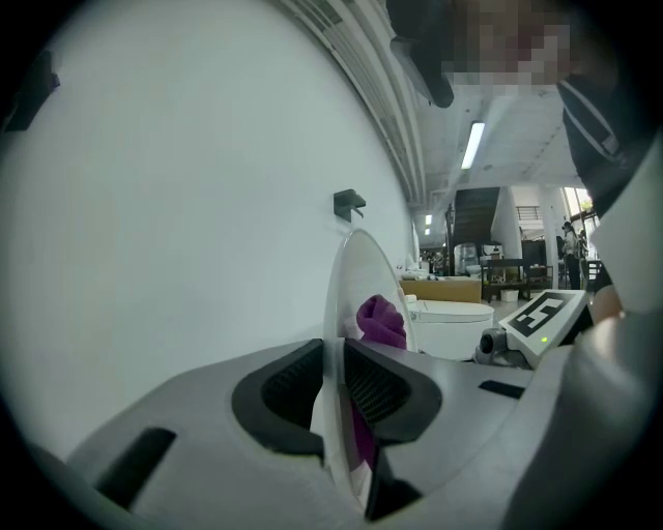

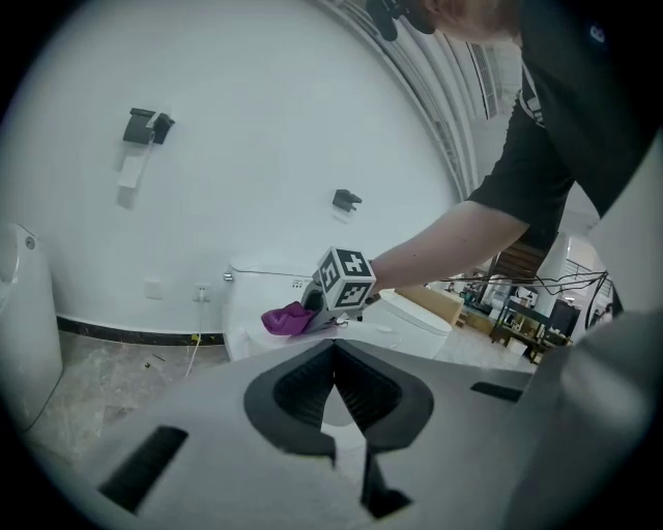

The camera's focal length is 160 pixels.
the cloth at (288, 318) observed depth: 11.5 in
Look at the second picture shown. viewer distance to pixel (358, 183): 42.0 in
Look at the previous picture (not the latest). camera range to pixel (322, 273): 22.8 in
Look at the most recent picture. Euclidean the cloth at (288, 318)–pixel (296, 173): 31.3 in
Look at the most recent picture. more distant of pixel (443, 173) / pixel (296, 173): Pixel (443, 173)
